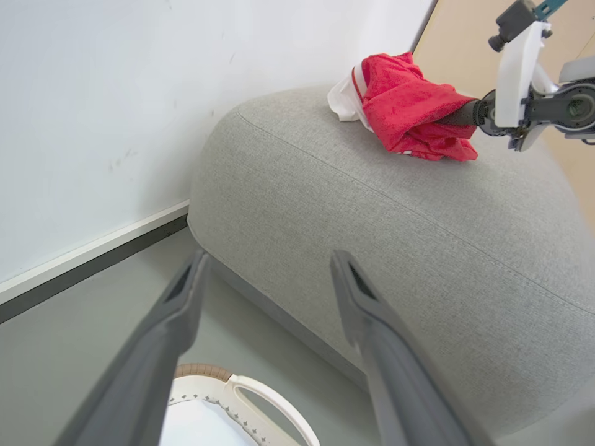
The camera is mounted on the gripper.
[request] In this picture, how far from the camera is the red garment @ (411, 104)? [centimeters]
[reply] 35.9
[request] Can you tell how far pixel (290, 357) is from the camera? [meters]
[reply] 0.518
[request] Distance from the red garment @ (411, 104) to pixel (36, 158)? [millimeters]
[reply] 449
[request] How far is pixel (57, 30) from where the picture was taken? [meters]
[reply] 0.292
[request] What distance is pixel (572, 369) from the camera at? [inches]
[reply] 12.4
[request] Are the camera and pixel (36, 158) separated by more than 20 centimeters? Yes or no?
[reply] yes
